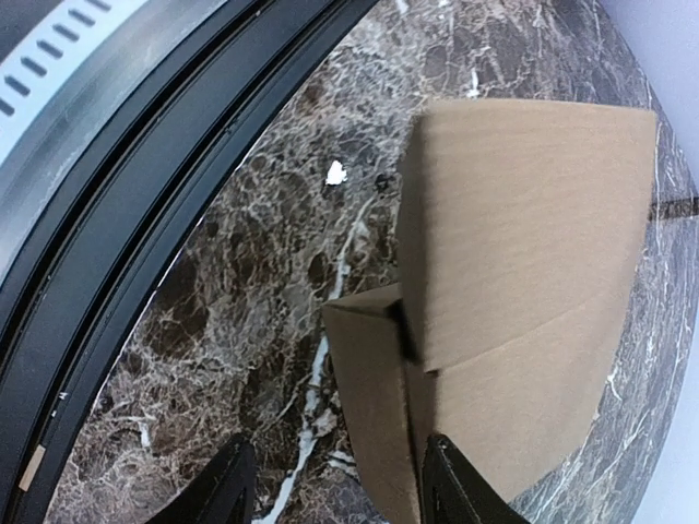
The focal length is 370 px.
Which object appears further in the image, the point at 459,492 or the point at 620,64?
the point at 620,64

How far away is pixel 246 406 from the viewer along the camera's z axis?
15.2 cm

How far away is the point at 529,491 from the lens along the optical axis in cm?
23.3

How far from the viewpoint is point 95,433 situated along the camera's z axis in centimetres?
12.4

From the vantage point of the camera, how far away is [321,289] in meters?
0.168

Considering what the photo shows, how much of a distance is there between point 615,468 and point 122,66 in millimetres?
556

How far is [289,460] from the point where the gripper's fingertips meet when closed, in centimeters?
8.0

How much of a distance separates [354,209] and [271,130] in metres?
0.054

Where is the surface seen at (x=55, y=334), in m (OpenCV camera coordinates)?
(-0.115, 0.029, 0.120)

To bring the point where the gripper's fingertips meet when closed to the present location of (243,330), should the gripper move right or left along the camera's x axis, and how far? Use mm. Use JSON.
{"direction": "left", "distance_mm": 41}

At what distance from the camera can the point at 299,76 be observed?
0.167 metres

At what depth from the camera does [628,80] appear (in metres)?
0.354

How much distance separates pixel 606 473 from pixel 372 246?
15.26 inches

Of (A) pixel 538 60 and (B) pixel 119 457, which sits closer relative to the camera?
(B) pixel 119 457

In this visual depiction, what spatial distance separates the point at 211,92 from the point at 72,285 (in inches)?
4.01

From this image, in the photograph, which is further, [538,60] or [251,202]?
[538,60]

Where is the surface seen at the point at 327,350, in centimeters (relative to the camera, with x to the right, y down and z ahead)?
(-0.6, 4.0, 16.8)

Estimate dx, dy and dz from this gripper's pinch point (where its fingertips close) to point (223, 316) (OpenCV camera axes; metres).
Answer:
(-0.049, -0.030, 0.057)

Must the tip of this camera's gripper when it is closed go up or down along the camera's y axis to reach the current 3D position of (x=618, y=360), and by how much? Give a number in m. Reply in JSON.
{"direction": "down", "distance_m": 0.046}

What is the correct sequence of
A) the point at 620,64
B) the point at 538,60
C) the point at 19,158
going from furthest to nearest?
the point at 620,64, the point at 538,60, the point at 19,158

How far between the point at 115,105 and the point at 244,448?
14.2cm

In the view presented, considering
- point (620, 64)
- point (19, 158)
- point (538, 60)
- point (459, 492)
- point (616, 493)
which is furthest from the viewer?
point (620, 64)

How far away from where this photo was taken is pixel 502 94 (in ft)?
0.749

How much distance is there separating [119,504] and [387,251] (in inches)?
7.01

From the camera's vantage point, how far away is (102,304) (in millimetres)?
129

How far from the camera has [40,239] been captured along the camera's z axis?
118mm

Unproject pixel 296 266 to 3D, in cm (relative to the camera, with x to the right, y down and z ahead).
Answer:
(-1.9, 0.2, 16.4)
